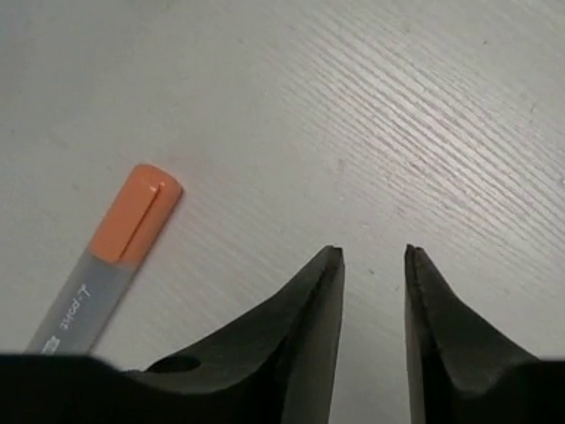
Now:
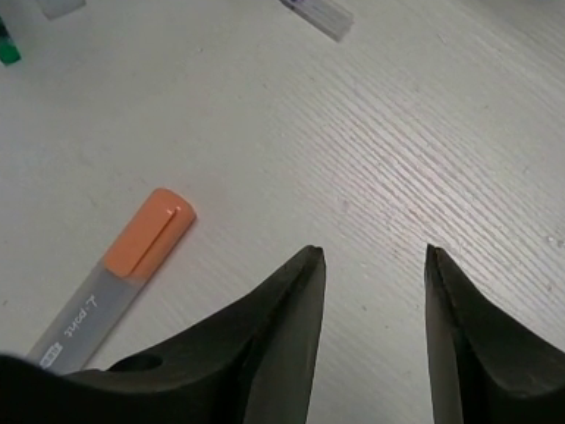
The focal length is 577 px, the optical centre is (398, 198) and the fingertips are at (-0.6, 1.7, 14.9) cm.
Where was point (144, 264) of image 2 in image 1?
[134, 247]
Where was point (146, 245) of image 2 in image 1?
[132, 227]
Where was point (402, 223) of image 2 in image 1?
[404, 178]
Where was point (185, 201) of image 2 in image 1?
[169, 175]
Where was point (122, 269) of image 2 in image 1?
[111, 254]
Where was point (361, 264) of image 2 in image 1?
[364, 226]
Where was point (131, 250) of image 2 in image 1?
[118, 233]
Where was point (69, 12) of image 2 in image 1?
out of view
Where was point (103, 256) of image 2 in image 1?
[89, 241]
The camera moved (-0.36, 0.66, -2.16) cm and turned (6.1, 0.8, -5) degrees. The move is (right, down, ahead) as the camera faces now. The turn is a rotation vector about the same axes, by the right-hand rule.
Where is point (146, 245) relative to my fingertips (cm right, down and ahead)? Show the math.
Match in image 1: (132, 227)
Lens distortion: small
With the camera's turn undone = (132, 227) rotated by (-6.1, -0.8, 5) degrees = (115, 265)
Parallax in x = 115 - 146 = -31 px
Pixels from centre = 115 - 398 = -283 px
Depth = (focal length * move right - pixels from centre * move ahead) / parallax = (577 * (-0.36) - (-283) * (-2.16)) / (-31) = (-207.72 - 611.28) / (-31) = -819 / (-31) = 26.4 cm
Right of the camera = (x - centre x) * depth / focal length = (146 - 398) * 26.4 / 577 = -11.5 cm
Down from the camera = (y - centre y) * depth / focal length = (245 - 198) * 26.4 / 577 = 2.2 cm
From the fingertips = (right, down, depth) - fingertips = (-11.5, 2.2, 26.4) - (-0.6, 1.7, 14.9) = (-10.9, 0.5, 11.5) cm
Between the fingers? no
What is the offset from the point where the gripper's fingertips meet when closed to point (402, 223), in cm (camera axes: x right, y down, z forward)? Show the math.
Match in image 1: (404, 178)
Lens distortion: small
With the camera's turn undone = (404, 178) rotated by (-6.1, -0.8, 5) degrees = (395, 240)
Parallax in y = 240 - 223 = 17 px
Pixels from centre = 240 - 198 = 42 px
Depth = (focal length * move down - pixels from centre * move ahead) / parallax = (577 * 0.66 - 42 * (-2.16)) / 17 = (380.82 - (-90.72)) / 17 = 471.54 / 17 = 27.7 cm
Right of the camera = (x - centre x) * depth / focal length = (402 - 398) * 27.7 / 577 = 0.2 cm
Down from the camera = (y - centre y) * depth / focal length = (223 - 198) * 27.7 / 577 = 1.2 cm
From the fingertips = (right, down, depth) - fingertips = (0.2, 1.2, 27.7) - (-0.6, 1.7, 14.9) = (0.8, -0.5, 12.8) cm
Between the fingers? no
